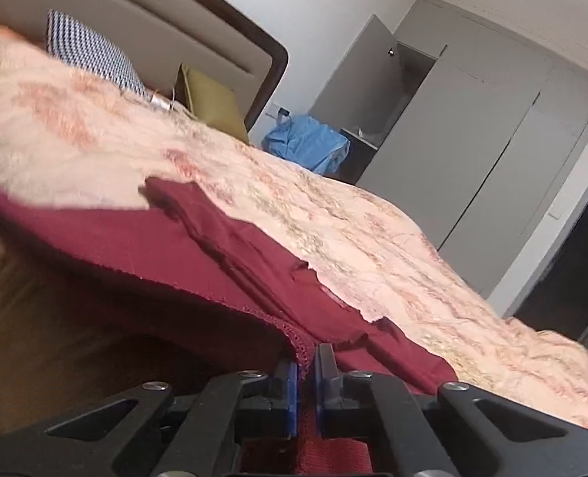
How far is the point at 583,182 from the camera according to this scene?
8.534ft

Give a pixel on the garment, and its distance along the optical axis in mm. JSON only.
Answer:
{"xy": [241, 249], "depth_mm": 558}

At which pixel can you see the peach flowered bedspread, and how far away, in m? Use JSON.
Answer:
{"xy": [76, 119], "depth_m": 0.677}

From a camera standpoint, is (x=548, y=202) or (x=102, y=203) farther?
(x=548, y=202)

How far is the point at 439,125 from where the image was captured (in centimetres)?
316.2

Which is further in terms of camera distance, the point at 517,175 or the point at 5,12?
the point at 517,175

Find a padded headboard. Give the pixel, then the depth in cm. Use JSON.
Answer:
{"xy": [136, 2], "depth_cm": 163.4}

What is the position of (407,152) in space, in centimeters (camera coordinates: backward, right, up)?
(-327.5, 86.4, 66.5)

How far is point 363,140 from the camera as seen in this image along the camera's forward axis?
355.5 centimetres

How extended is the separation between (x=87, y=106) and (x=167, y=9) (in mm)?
1280

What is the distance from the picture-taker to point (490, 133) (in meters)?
2.963

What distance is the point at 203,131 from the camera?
51.48 inches

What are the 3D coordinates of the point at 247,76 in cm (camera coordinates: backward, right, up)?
(-235.1, -26.0, 90.4)

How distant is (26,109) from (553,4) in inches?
134.12

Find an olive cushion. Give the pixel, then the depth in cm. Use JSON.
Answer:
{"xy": [213, 102], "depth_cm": 203.1}

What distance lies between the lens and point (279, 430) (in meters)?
0.094

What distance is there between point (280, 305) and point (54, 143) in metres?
0.379

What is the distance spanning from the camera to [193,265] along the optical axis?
1.530 feet

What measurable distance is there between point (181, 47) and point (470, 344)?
180.9 cm

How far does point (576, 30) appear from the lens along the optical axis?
8.560ft

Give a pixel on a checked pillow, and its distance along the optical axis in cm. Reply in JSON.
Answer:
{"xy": [94, 58], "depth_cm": 127.3}

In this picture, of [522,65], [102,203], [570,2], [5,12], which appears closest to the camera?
[102,203]
